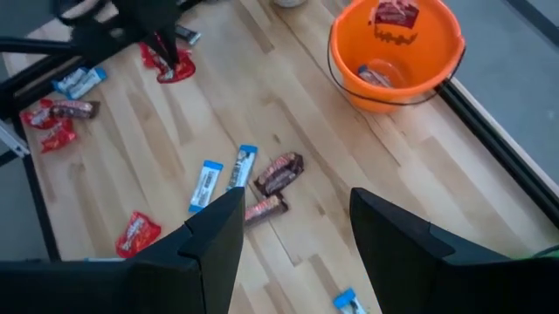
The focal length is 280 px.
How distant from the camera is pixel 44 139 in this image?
560 mm

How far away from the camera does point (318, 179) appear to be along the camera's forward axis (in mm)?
476

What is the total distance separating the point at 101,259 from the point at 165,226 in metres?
0.126

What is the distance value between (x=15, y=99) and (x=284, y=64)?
0.581 m

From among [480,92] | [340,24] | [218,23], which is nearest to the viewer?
[340,24]

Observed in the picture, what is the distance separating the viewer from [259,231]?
0.468m

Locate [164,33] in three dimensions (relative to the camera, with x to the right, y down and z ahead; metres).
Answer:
(-0.158, -0.171, 0.395)

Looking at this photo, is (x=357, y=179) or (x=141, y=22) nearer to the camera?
(x=141, y=22)

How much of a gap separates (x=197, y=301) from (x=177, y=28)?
64.2cm

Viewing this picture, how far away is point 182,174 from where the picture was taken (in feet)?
1.691

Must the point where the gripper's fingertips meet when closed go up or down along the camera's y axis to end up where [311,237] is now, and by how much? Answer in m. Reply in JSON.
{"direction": "down", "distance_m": 0.113}

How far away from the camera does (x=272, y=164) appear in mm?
479

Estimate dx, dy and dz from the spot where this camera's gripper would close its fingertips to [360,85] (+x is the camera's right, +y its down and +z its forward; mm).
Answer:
(98, -109, 262)

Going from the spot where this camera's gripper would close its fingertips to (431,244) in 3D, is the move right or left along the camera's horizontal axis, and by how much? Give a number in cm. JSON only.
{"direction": "right", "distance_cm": 2.5}

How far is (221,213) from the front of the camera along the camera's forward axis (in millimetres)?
81

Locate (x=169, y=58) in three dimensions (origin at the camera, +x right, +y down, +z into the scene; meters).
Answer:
(-0.163, -0.147, 0.428)

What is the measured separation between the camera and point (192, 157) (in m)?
0.521

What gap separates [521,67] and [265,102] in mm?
1428

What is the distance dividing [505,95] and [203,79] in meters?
1.394

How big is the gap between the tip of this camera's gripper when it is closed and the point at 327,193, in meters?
0.368

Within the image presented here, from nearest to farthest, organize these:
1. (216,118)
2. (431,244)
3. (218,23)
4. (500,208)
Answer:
(431,244), (500,208), (216,118), (218,23)

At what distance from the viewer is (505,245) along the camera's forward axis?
1.338 feet

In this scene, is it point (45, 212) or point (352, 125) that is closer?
point (352, 125)

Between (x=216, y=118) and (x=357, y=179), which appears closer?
(x=357, y=179)

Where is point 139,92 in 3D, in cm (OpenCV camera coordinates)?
(-28.3, -12.8, 57.8)

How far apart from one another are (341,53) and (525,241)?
382 mm

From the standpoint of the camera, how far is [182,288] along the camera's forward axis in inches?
1.88
